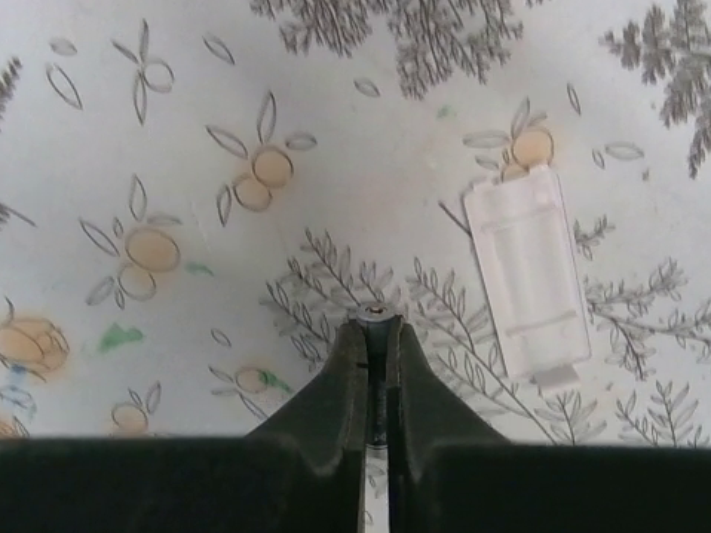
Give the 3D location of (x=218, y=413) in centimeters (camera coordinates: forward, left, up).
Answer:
(16.3, 3.8, -4.1)

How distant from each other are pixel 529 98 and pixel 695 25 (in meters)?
0.039

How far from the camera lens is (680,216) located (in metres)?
0.140

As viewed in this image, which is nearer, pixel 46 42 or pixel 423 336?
pixel 46 42

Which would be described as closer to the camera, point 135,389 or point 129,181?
point 129,181

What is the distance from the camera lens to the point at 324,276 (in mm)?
147

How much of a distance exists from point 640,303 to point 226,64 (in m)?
0.118

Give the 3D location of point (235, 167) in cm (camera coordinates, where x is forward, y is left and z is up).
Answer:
(13.7, 2.8, 2.3)

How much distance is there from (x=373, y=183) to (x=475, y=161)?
2.5 centimetres

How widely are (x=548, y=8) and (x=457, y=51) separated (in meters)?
0.021

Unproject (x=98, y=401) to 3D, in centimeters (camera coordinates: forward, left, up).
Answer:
(16.2, 7.0, -3.7)

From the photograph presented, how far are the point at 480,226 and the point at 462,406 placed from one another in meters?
0.058

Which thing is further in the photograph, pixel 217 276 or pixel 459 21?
pixel 217 276

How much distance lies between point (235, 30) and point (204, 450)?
0.364 ft

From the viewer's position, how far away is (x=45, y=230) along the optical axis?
0.144 meters

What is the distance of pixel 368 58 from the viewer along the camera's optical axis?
127 millimetres

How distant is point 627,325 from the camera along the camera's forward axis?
0.151 meters

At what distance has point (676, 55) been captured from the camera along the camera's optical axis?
126 mm

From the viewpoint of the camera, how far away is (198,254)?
145 mm

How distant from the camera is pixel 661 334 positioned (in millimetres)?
152

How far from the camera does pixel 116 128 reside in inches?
5.27
